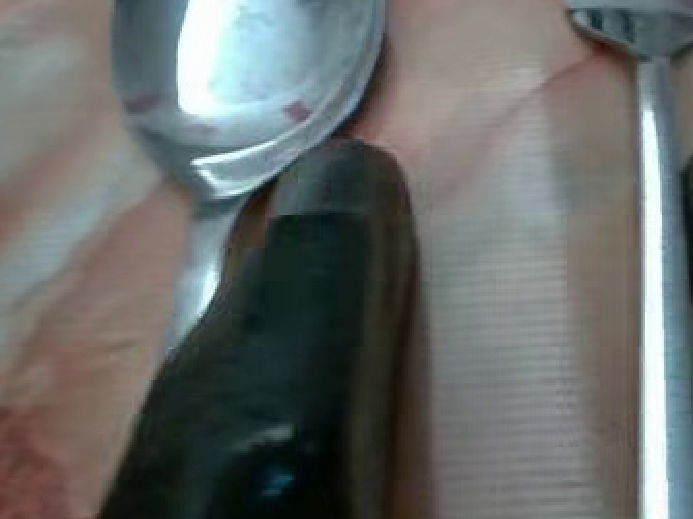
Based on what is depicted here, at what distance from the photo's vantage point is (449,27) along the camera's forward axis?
0.413 feet

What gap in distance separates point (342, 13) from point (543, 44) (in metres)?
0.03

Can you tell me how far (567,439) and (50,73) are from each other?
9.8 cm

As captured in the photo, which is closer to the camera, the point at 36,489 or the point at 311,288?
the point at 311,288

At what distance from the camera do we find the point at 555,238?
10.1 centimetres

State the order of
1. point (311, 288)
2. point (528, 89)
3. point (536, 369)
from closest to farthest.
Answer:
point (311, 288) < point (536, 369) < point (528, 89)

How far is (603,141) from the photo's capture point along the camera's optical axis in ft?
0.35

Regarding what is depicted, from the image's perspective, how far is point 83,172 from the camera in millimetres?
121

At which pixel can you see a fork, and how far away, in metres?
(646, 79), 0.107 metres

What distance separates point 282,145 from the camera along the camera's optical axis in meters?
0.11

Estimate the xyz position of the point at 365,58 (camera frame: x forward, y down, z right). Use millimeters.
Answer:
(114, -28, 3)

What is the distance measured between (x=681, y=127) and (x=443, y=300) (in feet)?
0.13

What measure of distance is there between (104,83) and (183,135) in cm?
2.4

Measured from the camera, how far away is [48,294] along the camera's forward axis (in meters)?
0.11

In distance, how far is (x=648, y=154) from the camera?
99 millimetres

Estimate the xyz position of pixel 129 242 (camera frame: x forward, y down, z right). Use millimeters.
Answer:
(111, -2, -28)

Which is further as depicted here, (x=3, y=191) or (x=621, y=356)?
(x=3, y=191)

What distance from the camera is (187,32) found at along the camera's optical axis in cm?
12.1
